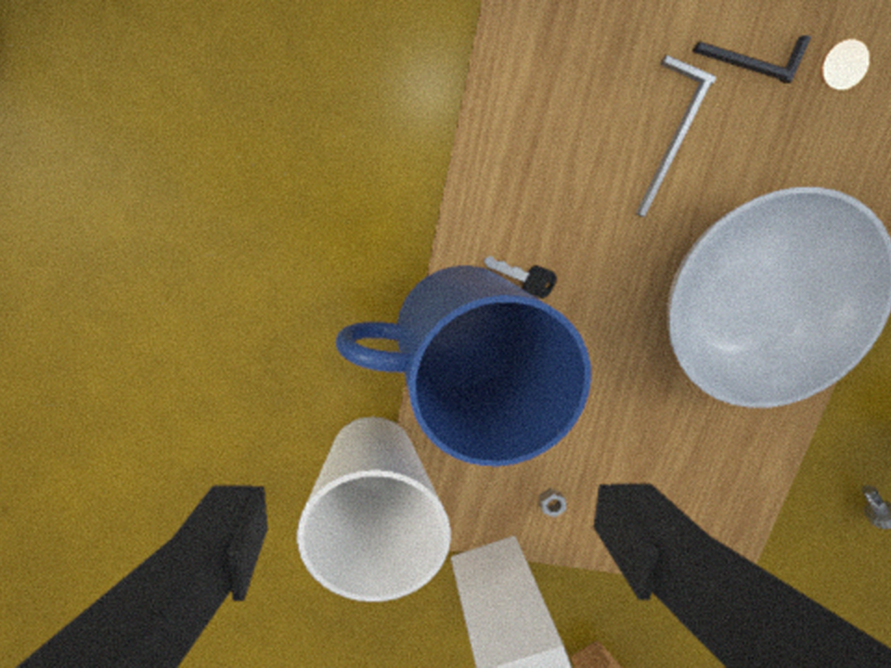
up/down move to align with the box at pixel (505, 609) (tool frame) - 186 mm down
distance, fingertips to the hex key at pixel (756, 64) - 328 mm
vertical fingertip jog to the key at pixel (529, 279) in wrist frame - 11 mm up
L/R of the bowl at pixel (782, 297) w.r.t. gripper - right
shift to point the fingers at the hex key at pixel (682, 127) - 164 mm to the right, 100 mm up
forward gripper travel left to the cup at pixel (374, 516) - 187 mm
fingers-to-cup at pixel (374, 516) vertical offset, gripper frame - 140 mm down
